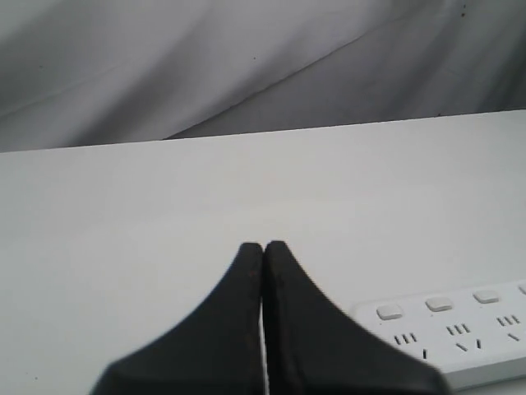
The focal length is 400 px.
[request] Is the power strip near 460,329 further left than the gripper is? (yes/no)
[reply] no
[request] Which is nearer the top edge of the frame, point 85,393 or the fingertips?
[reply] the fingertips
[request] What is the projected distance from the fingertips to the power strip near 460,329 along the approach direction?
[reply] roughly 13.5 centimeters
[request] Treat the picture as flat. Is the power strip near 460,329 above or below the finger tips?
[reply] below
